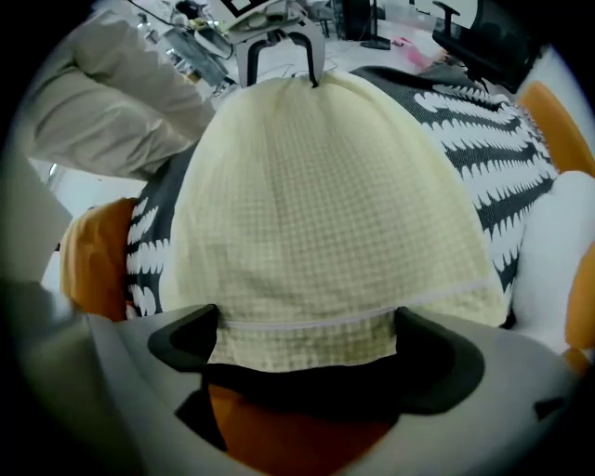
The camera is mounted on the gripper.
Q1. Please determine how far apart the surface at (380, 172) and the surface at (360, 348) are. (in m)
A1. Approximately 0.143 meters.

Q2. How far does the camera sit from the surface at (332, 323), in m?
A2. Approximately 0.090 meters.

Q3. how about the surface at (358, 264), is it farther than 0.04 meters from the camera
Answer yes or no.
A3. Yes.

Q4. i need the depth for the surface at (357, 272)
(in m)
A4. Approximately 0.094 meters.

